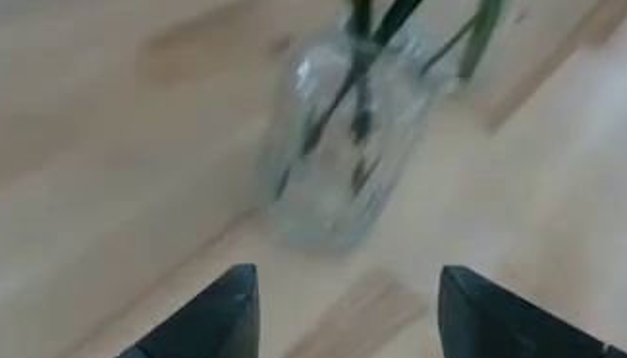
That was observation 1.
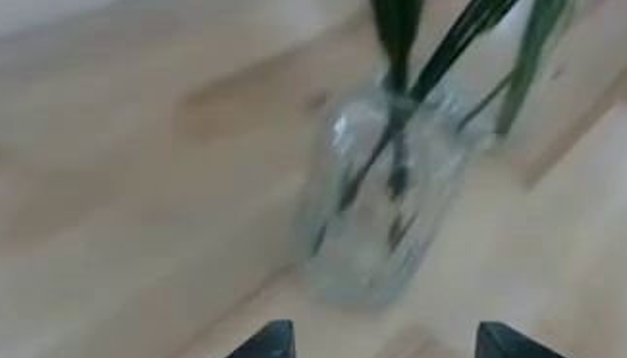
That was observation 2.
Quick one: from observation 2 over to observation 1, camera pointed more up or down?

down

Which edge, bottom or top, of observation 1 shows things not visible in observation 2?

bottom

